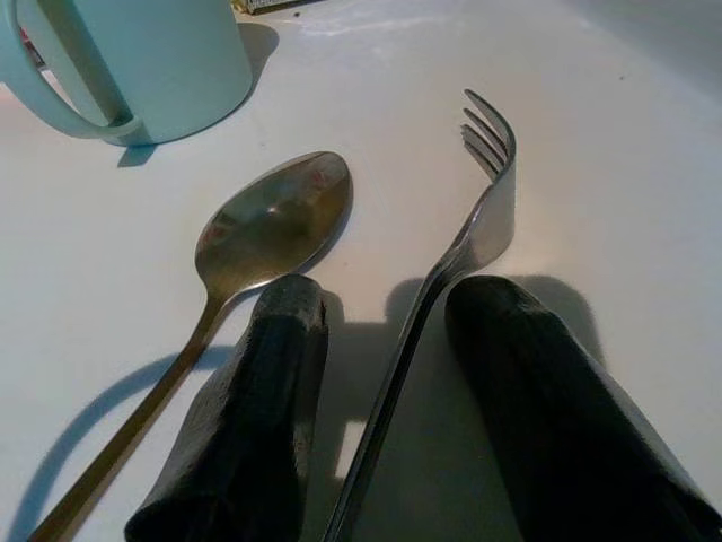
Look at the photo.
Question: Is point (339, 197) at a shallower depth than point (477, 364)? (Y/N)
Answer: N

Question: Is point (634, 95) at a shallower depth than point (210, 434)? (Y/N)
Answer: N

Question: Is point (147, 477) at a shallower depth than point (235, 211)? (Y/N)
Answer: Y

Question: Tell me how far into the scene point (200, 80) sits, measured from the camera. Measure in inches.
Answer: 7.1 inches

Question: How far would I have to move to get from point (339, 197) to point (235, 211) in a straight line in inches?
Answer: 1.3 inches

